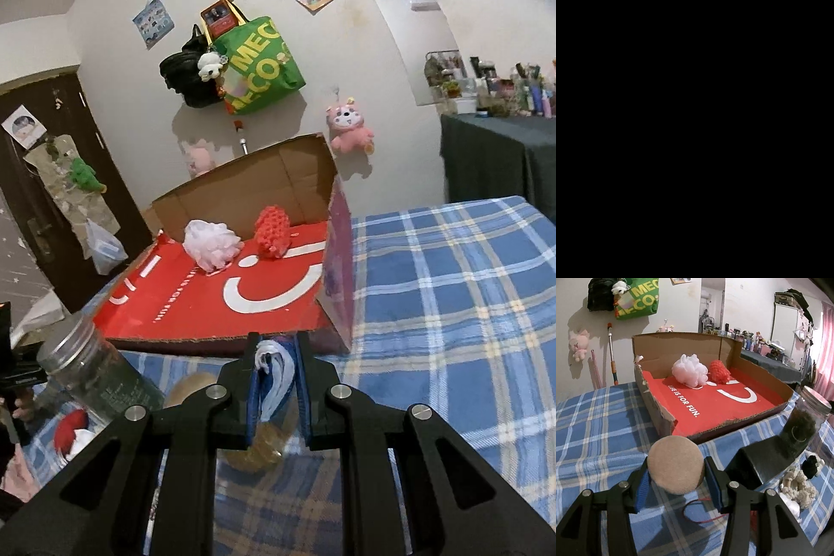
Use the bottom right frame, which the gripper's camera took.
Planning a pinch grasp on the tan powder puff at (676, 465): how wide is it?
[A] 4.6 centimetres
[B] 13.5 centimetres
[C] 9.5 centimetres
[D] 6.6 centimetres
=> A
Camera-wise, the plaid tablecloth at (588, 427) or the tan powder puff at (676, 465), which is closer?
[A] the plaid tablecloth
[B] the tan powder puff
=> B
